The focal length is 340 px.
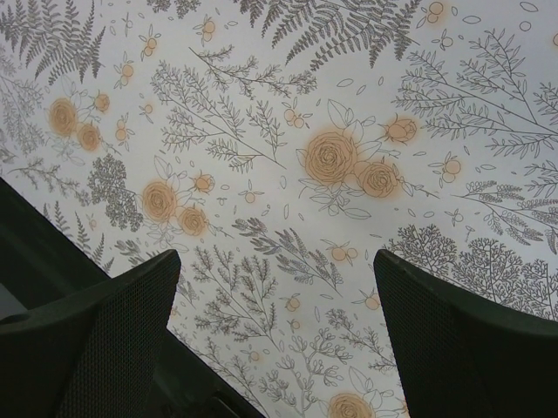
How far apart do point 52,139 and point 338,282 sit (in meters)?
0.337

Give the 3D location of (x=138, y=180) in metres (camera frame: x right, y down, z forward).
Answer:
(-0.139, -0.032, 0.337)

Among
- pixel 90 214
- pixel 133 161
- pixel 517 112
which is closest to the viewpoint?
pixel 517 112

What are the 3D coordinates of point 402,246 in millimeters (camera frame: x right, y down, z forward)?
(94, 25, 261)

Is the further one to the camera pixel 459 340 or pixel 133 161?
pixel 133 161

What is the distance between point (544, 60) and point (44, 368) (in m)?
0.291

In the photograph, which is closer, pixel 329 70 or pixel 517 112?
pixel 517 112

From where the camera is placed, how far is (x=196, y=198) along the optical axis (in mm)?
317

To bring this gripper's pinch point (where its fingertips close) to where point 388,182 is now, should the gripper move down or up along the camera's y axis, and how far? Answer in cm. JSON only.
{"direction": "up", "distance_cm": 4.2}

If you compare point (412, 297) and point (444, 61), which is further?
point (444, 61)

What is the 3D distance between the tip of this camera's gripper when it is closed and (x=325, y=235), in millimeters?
137

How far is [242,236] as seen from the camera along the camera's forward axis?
30.6cm

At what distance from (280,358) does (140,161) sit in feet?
0.750

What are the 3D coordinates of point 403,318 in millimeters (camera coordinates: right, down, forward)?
(42, 36, 115)

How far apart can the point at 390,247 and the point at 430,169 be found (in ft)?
0.215

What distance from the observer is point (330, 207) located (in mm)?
276

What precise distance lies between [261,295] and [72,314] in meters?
0.238

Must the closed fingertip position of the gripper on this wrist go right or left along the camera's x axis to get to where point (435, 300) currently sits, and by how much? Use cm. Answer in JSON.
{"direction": "right", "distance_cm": 4.3}

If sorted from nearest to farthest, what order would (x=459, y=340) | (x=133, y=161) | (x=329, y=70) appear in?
(x=459, y=340), (x=329, y=70), (x=133, y=161)

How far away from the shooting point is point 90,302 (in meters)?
0.088

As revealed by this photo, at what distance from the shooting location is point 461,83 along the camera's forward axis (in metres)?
0.233

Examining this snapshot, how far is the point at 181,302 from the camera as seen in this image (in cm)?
33.9

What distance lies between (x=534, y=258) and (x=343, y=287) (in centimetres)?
13.5

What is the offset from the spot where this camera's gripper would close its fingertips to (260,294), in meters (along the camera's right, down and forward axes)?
(-0.016, 0.055, 0.159)

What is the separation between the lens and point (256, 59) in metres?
0.280

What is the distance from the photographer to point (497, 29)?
222mm

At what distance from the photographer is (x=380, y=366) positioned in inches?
11.00
